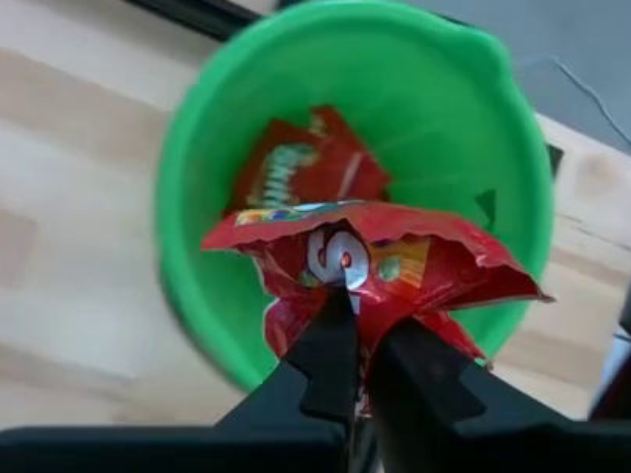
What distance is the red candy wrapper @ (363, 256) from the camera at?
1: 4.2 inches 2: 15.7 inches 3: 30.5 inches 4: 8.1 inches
1

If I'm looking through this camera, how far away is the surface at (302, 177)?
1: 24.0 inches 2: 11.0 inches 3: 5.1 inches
2

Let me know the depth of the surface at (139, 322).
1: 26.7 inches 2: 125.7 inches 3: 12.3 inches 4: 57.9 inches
3

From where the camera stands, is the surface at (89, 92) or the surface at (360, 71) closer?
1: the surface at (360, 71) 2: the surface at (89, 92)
1

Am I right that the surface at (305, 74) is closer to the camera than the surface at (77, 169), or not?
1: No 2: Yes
2

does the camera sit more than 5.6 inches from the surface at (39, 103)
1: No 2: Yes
2

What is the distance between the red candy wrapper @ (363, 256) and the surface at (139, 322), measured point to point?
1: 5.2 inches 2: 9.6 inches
2

